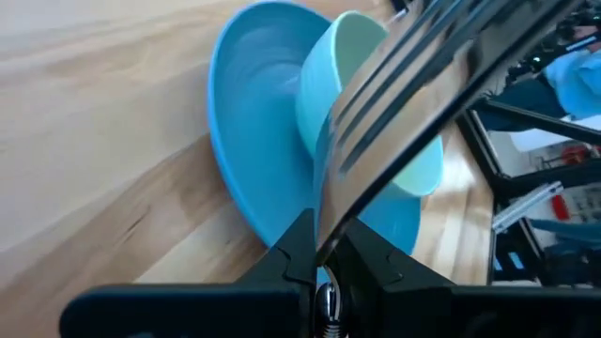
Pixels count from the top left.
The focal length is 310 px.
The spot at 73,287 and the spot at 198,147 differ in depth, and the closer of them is the spot at 73,287.
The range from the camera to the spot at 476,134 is 62 cm.
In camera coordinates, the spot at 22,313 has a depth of 12 cm.
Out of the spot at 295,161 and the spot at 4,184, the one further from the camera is the spot at 295,161.
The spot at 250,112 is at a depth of 23 cm.
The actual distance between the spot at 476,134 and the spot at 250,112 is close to 56 cm.
